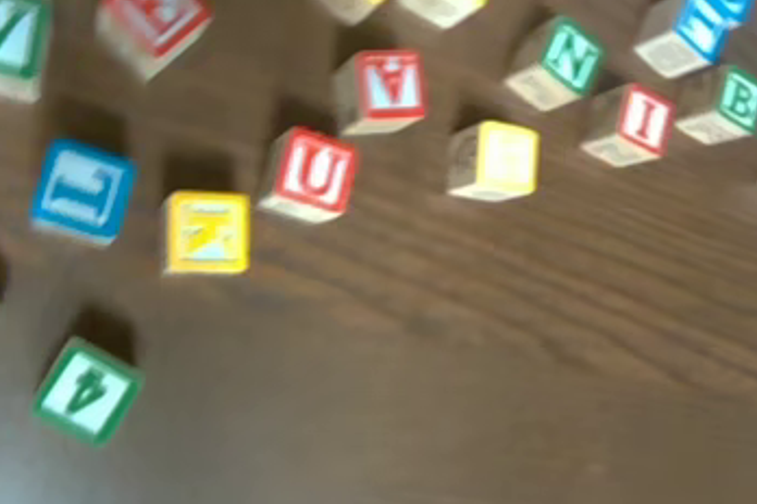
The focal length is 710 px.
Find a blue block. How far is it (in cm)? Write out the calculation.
Position in the image: (85, 177)
Opposite edges: (70, 235), (96, 150)
Size in the image = √((96 − 70)² + (235 − 150)²) = 89 px
True size ≈ 3.3 cm
Distance = focal length × true size / size in the image = 710 × 3.3 / 89 = 26.3 cm
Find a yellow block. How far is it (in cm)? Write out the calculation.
Position in the image: (207, 213)
Opposite edges: (168, 232), (249, 232)
Size in the image = 249 − 168 = 81 px
True size ≈ 3.1 cm
Distance = focal length × true size / size in the image = 710 × 3.1 / 81 = 27.2 cm
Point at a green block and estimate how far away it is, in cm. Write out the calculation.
Position in the image: (90, 387)
Opposite edges: (65, 433), (108, 357)
Size in the image = √((108 − 65)² + (433 − 357)²) = 87 px
True size ≈ 3.1 cm
Distance = focal length × true size / size in the image = 710 × 3.1 / 87 = 25.3 cm
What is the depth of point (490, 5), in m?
0.35
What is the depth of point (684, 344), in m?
0.41
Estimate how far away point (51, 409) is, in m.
0.26
